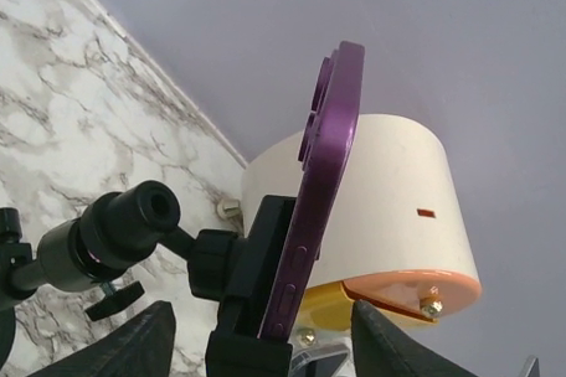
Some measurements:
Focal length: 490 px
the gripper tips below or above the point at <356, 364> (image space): above
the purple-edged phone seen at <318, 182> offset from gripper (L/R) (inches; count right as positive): 0.5
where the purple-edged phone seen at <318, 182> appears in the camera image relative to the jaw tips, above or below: above
